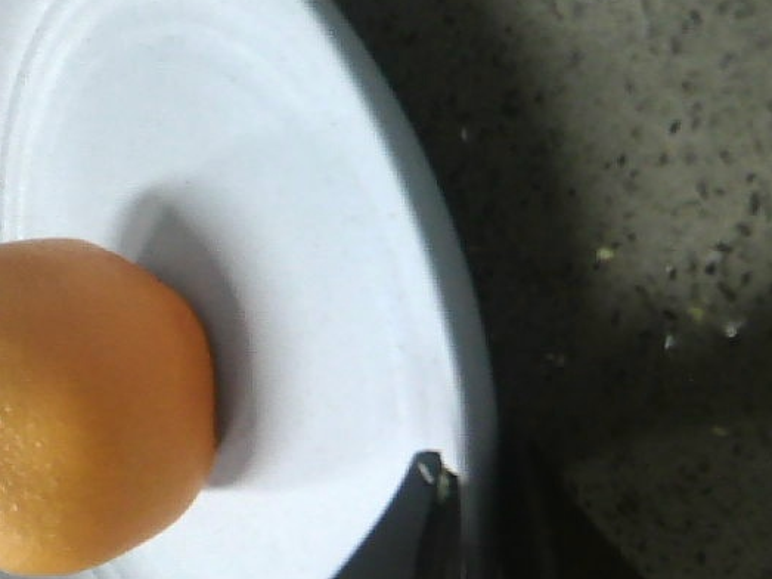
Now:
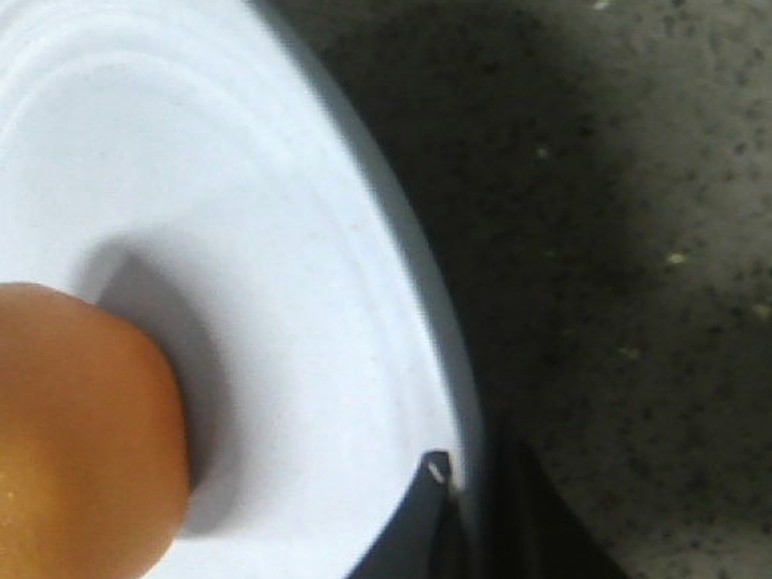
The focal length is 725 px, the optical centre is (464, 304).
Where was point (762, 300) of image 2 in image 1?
[697, 301]
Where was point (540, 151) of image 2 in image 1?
[463, 133]
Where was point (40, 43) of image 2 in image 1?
out of view
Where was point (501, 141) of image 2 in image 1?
[420, 118]
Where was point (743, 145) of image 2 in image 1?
[677, 123]
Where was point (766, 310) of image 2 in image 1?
[701, 313]
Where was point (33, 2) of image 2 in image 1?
out of view
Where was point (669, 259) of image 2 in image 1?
[597, 254]
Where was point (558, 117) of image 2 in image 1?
[480, 92]
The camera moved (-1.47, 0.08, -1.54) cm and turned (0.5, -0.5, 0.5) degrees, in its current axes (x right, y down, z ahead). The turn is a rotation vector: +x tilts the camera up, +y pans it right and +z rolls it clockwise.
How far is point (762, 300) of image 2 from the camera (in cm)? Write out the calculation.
In image 1: (697, 301)
Lens distortion: small
With the camera's turn undone = (697, 301) rotated by (-0.5, 0.5, -0.5) degrees = (704, 305)
Shift in x = 704 − 762 = -58 px
Pixels from centre = 704 − 464 = 240 px
Depth = (focal length × move right − pixels from centre × move ahead) ÷ shift = (725 × (-1.47) − 240 × (-1.54)) ÷ (-58) = (-1065.75 − (-369.6)) ÷ (-58) = -696.15 ÷ (-58) = 12.0 cm
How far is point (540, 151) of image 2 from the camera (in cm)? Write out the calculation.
In image 1: (463, 133)
Lens distortion: small
With the camera's turn undone = (463, 133) rotated by (-0.5, 0.5, -0.5) degrees = (468, 140)
Shift in x = 468 − 540 = -72 px
Pixels from centre = 468 − 464 = 4 px
Depth = (focal length × move right − pixels from centre × move ahead) ÷ shift = (725 × (-1.47) − 4 × (-1.54)) ÷ (-72) = (-1065.75 − (-6.16)) ÷ (-72) = -1059.59 ÷ (-72) = 14.7 cm
